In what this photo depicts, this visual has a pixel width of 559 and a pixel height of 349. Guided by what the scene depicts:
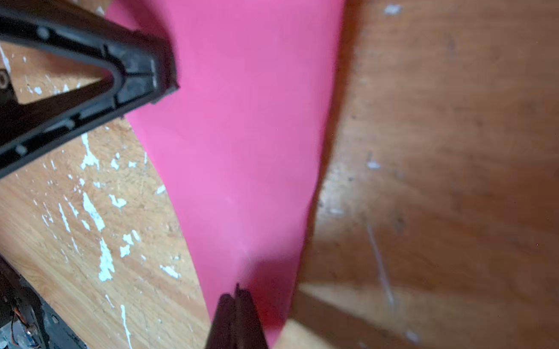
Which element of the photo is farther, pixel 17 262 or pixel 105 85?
pixel 17 262

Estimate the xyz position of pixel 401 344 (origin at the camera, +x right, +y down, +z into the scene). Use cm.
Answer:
(3.1, 4.1, 8.5)

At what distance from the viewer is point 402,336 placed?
8.4cm

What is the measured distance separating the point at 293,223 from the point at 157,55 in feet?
0.20

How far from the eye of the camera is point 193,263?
0.12 metres

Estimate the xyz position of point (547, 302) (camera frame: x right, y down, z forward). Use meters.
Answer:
(0.050, 0.022, 0.066)

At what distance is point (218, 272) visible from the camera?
10.9cm

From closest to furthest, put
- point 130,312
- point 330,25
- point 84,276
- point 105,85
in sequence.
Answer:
point 330,25 → point 105,85 → point 130,312 → point 84,276

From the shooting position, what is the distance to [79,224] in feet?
0.56

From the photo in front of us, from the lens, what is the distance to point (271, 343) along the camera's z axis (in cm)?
10.9

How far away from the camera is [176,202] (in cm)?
10.9

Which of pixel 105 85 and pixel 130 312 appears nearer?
pixel 105 85

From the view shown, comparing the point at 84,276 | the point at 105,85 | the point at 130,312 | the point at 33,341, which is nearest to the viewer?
the point at 105,85

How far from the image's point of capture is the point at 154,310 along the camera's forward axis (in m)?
0.15

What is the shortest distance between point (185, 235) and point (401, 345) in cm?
7.6

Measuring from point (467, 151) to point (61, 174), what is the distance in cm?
19.9

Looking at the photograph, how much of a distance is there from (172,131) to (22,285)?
382mm

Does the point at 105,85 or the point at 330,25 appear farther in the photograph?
the point at 105,85

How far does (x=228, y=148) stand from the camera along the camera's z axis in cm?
8.6

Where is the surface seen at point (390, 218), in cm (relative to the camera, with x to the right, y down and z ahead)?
(2.5, 0.9, 7.4)

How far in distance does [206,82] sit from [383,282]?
7.0cm

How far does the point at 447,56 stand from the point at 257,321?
0.07 metres

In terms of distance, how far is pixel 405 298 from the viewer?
80mm
